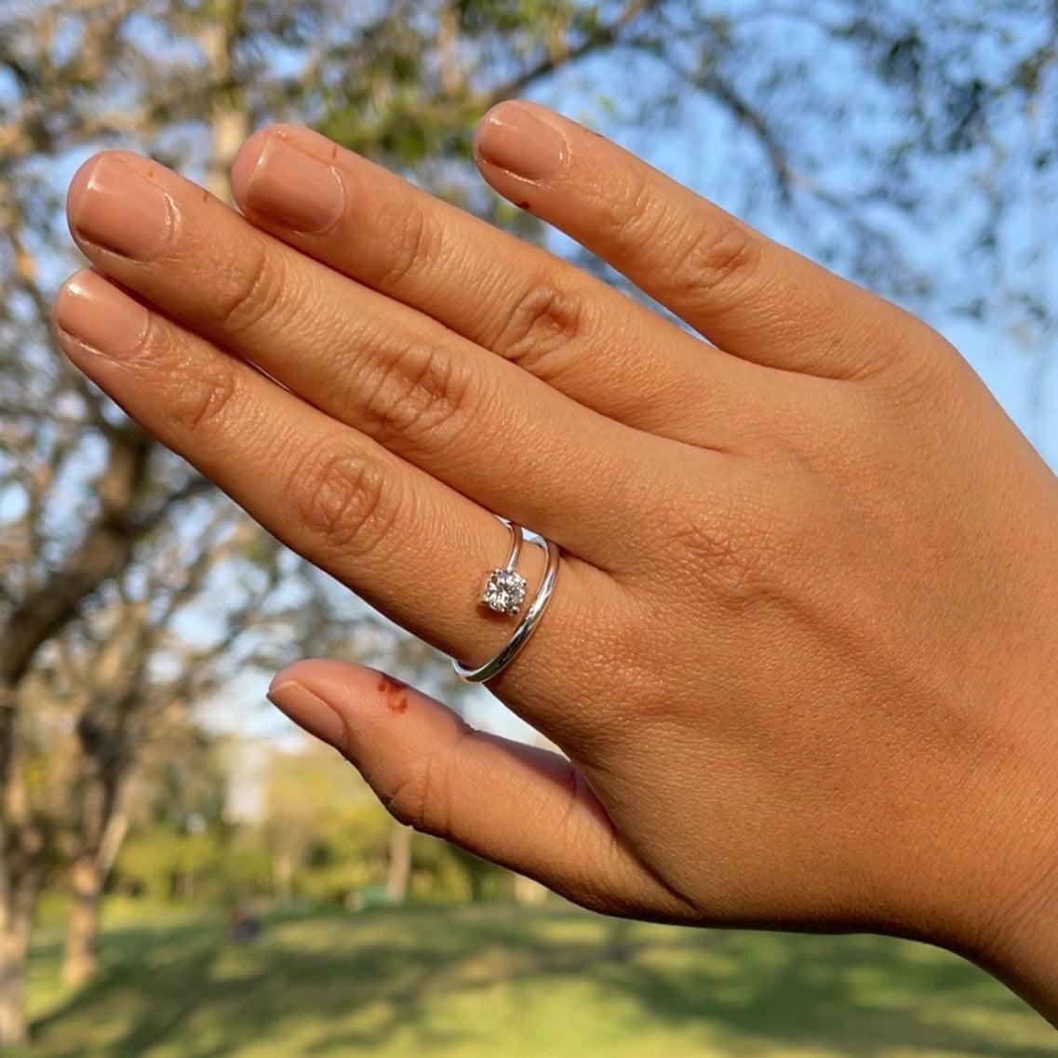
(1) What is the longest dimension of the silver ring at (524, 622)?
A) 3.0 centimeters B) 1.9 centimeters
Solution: B) 1.9 centimeters
